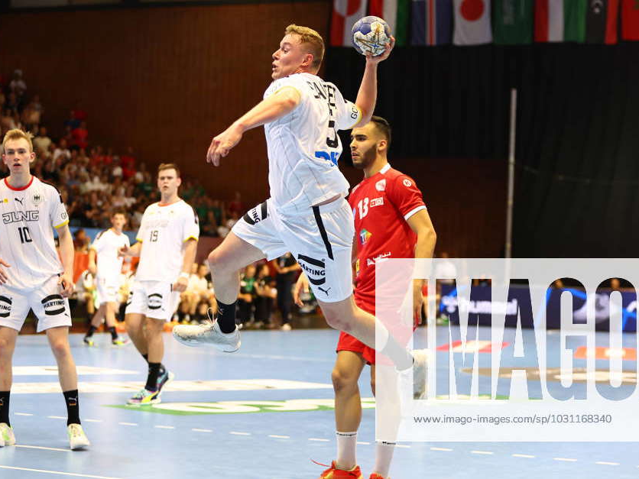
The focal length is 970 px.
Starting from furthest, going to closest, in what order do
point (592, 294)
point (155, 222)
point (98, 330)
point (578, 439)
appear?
point (592, 294) → point (98, 330) → point (155, 222) → point (578, 439)

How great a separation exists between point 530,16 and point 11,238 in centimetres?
2061

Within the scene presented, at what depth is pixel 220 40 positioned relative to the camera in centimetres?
2894

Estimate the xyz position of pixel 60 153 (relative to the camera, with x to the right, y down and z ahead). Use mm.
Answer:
(-6543, -2159, 24429)

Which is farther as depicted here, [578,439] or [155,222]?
[155,222]

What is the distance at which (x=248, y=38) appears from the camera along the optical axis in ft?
94.1

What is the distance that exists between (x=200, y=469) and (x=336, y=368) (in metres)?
1.22

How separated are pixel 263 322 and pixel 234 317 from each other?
15084 mm

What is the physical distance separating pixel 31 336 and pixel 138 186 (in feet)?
33.5

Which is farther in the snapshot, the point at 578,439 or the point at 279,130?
the point at 578,439

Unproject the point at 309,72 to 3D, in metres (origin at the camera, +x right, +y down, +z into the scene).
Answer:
(-0.06, -0.90, 5.23)

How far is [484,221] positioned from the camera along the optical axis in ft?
93.0

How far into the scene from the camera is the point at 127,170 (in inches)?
1070

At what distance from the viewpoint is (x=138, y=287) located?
373 inches

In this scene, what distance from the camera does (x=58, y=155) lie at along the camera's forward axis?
24351mm

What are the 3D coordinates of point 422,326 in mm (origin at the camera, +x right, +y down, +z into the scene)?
(2437, 2066, 23151)

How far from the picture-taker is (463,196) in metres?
28.5

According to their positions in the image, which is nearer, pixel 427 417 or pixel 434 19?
pixel 427 417

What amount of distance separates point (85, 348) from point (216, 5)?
16.9 m

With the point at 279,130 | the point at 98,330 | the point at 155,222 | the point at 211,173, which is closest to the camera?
the point at 279,130

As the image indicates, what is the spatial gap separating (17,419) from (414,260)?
395cm

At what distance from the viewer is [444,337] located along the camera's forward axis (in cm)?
1913

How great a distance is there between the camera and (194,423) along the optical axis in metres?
7.96
